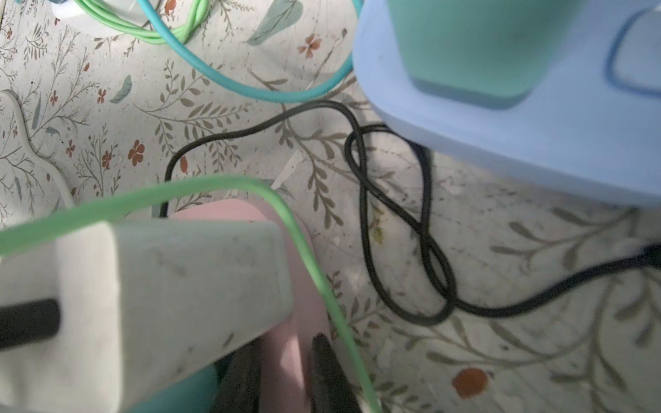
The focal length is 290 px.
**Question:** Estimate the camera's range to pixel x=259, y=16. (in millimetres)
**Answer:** 140

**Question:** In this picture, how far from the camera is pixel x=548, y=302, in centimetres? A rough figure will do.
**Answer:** 10

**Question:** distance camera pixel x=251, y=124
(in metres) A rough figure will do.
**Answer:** 0.14

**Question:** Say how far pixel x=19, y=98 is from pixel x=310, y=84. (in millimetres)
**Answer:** 352

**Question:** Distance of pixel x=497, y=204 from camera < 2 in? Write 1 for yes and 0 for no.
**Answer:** 0

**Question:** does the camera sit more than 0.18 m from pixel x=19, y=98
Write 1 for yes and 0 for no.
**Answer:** 1

